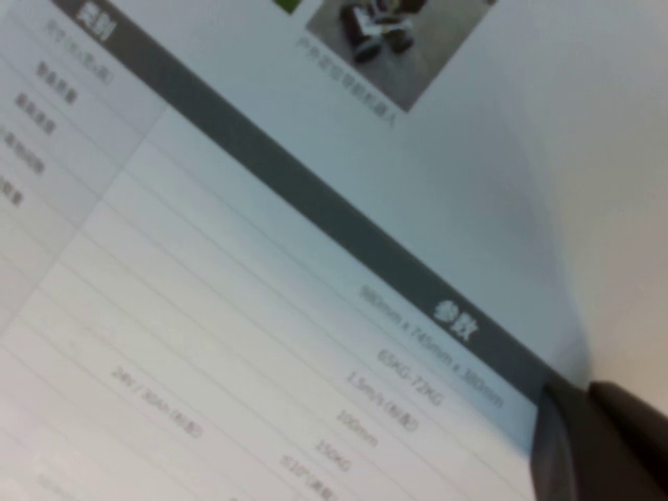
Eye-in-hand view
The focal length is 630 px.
1. Please tell me the depth of point (87,410) as seen from the camera. Report lengths in inches. Round it. Reply in plain English.
5 in or so.
2. Tell me the distance from the camera to point (276,445). Report lengths in inches. Round it. Reply in plain English.
I'd say 5 in.
3. depth of point (29,243)
Report lengths in inches. Round it. Reply in plain English.
Depth: 5 in.
4. From this vantage point, how far off is point (269,396)? Report lengths in inches. Round it. Reply in plain English.
That's 5 in.
5. What's the range from the camera to point (200,415)? Report lengths in inches. Round it. Reply in plain English.
Looks like 5 in.
6. Can you tell how far point (282,382) is from the camera? Report lengths in inches. Round it. Reply in plain English.
I'd estimate 5 in.
7. Distance of point (124,188) from the lens? Report lengths in inches. Round it. Reply in plain English.
Depth: 5 in.
8. what's the real distance point (276,445) to point (29,243)
Report lengths in inches. Round it. Reply in plain English.
Approximately 3 in.
